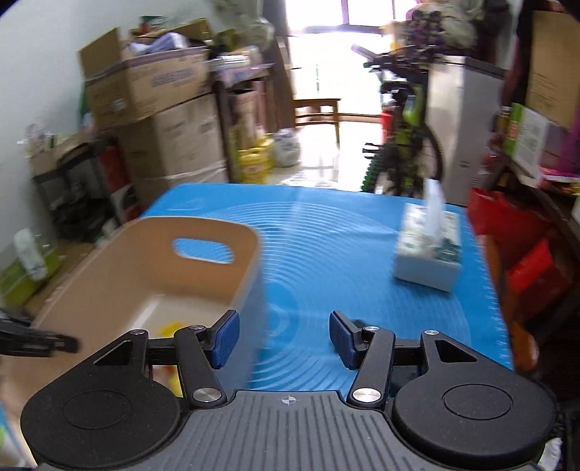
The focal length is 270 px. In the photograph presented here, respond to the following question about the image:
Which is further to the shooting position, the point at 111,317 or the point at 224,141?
the point at 224,141

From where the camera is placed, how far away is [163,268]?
0.343 m

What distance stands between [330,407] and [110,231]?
50.19 inches

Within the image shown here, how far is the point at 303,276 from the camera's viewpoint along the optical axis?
1.235 ft

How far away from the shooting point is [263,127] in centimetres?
180.5

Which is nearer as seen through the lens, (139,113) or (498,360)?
(498,360)

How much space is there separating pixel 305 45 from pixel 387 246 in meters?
2.920

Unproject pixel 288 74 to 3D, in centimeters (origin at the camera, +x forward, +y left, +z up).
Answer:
(164.6, 1.2, 131.0)

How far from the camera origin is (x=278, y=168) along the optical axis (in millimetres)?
1775

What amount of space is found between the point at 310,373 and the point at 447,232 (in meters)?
0.266

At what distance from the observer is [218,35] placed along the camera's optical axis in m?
1.346

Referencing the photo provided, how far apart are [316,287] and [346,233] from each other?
0.127 meters

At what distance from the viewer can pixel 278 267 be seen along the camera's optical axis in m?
0.394

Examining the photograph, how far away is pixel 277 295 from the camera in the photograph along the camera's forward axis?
353mm

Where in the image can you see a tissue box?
(430, 250)

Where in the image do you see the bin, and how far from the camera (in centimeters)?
(120,275), 29.8 centimeters

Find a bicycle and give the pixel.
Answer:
(402,141)

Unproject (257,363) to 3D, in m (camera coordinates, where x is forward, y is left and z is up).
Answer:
(0.280, 0.036, -0.118)

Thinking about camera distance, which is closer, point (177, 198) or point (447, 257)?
point (447, 257)

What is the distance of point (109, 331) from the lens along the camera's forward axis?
281mm
